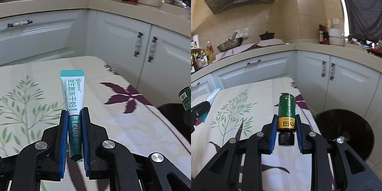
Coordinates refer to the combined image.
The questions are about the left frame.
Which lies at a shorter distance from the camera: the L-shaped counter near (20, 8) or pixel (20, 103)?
Pixel (20, 103).
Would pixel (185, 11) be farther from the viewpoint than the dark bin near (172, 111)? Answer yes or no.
yes
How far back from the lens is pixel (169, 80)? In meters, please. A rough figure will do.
Its depth is about 0.65m.
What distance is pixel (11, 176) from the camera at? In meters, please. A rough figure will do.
Maybe 0.06m.
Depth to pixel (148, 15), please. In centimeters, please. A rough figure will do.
The camera is 57cm from pixel (148, 15).
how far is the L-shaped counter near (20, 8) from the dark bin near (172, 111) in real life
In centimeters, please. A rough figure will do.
70cm or so.
